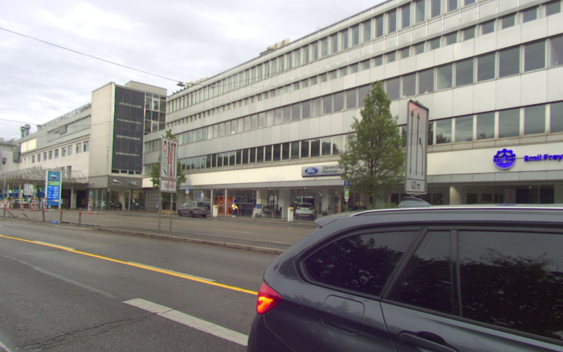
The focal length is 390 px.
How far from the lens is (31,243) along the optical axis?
1195 centimetres

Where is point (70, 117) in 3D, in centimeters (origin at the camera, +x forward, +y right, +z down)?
(7140, -3980, -1074)

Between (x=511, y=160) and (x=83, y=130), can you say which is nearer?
(x=511, y=160)

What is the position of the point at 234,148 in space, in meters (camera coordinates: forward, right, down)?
(42.32, -5.15, -2.91)

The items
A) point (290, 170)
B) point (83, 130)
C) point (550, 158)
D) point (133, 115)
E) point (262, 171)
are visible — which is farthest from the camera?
point (83, 130)

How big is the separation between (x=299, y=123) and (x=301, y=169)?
410cm

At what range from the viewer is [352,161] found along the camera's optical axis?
2485 cm

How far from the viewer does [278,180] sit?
1449 inches

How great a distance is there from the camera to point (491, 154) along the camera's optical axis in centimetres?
2339

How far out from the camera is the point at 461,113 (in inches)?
978

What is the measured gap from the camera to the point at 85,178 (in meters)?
64.3

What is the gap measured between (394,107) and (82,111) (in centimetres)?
5907

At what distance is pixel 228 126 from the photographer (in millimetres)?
46546

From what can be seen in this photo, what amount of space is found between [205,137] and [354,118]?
1033 inches

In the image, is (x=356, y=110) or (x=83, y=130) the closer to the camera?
(x=356, y=110)

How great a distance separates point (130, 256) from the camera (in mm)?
9435

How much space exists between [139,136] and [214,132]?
61.9 feet

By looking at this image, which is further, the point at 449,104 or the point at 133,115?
the point at 133,115

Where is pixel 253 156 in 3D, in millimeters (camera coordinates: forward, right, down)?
(43552, -3178, -2183)

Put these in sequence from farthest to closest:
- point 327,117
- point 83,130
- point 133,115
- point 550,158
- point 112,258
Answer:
point 83,130 > point 133,115 > point 327,117 > point 550,158 > point 112,258

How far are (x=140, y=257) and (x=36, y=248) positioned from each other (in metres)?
3.86

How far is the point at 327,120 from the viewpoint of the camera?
1296 inches

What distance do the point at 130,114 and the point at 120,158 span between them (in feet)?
23.2
